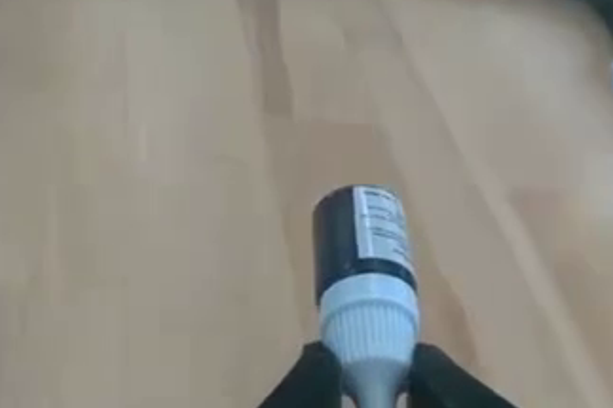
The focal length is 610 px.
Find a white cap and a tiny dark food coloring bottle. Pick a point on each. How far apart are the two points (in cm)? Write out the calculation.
White cap: pixel (369, 302), depth ≈ 10.2 cm
Tiny dark food coloring bottle: pixel (363, 255), depth ≈ 10.9 cm
Difference across the image ≈ 0.8 cm
Depth difference = 10.9 - 10.2 = 0.7 cm
Total distance = √(difference across the image² + depth difference²) = √(0.8² + 0.7²) = 1.1 cm
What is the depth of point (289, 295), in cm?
17.2
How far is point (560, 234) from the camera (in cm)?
22.9
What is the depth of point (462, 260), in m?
0.20
